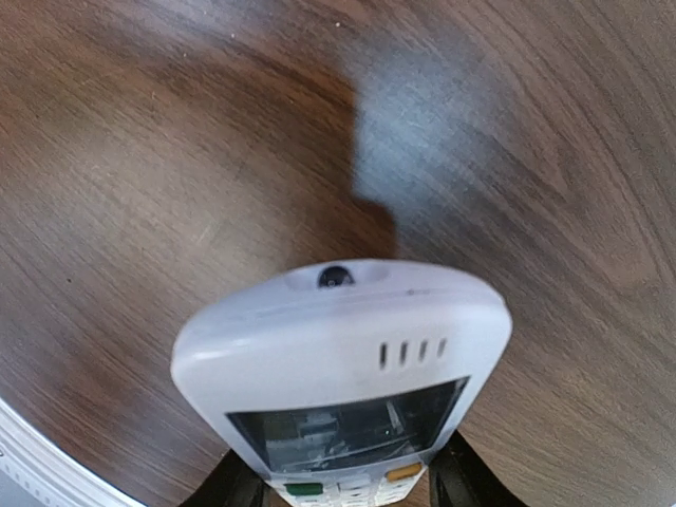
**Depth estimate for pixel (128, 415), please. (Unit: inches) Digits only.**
5.3

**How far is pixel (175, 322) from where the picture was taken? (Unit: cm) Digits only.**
11.7

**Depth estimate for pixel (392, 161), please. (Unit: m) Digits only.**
0.099

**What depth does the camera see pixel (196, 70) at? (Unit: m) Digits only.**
0.090

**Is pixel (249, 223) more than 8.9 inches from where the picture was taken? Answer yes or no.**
no

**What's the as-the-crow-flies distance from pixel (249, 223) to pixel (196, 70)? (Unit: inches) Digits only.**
2.0

